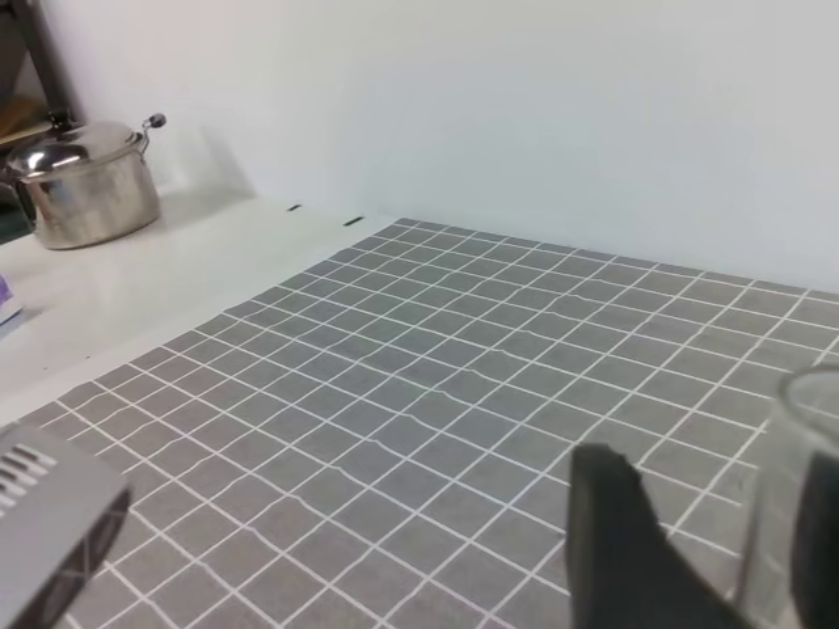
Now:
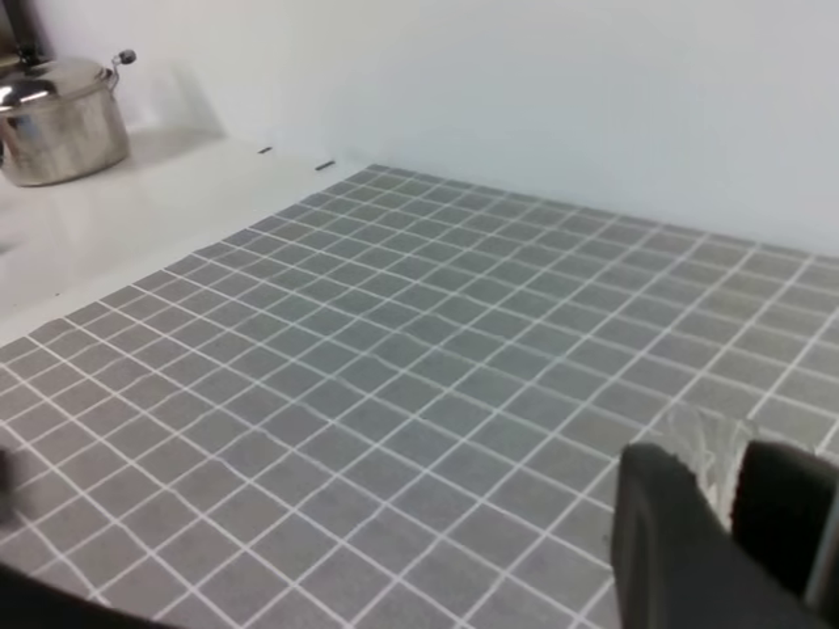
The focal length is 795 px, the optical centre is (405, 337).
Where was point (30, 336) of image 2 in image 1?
[60, 400]
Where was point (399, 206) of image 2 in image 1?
[430, 259]
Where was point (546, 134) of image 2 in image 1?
[578, 183]
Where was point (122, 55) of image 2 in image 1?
[152, 119]
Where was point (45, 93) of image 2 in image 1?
[77, 158]
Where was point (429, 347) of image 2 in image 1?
[466, 405]
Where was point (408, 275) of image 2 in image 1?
[440, 330]
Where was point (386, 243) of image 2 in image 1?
[417, 297]
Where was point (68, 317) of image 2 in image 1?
[98, 381]
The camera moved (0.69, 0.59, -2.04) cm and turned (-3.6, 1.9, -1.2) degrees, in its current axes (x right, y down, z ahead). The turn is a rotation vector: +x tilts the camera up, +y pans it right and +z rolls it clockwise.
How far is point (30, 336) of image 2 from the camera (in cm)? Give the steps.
Same point in image 1: (60, 400)
Lens distortion: small
With the camera's turn undone = (60, 400) rotated by (3.6, -1.9, 1.2) degrees = (28, 343)
Parallax in y = 343 − 336 = 7 px, too small to triangulate
Depth by eye ≈ 76.8 cm
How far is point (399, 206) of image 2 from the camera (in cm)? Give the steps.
Same point in image 1: (430, 259)
Lens distortion: small
With the camera's turn undone = (430, 259) rotated by (3.6, -1.9, 1.2) degrees = (406, 209)
Parallax in x = 406 − 399 = 7 px, too small to triangulate
Depth by eye ≈ 93.2 cm
